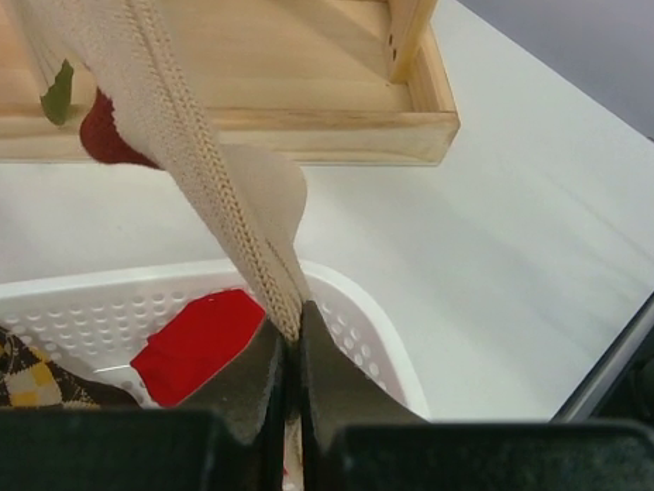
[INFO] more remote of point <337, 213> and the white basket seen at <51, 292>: point <337, 213>
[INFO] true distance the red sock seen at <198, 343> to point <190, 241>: 12.0 cm
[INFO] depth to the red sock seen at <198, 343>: 31.8 cm
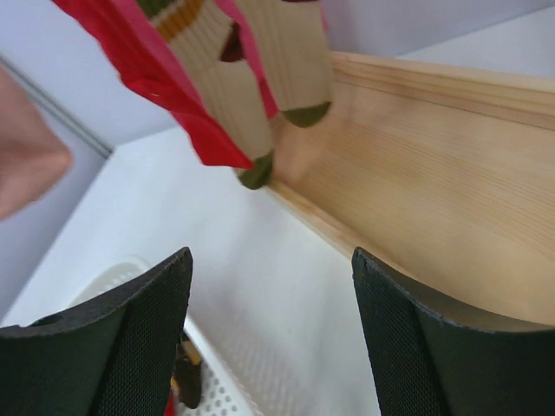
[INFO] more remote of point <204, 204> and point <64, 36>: point <64, 36>
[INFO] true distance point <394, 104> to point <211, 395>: 41.5 cm
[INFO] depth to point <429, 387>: 7.6 cm
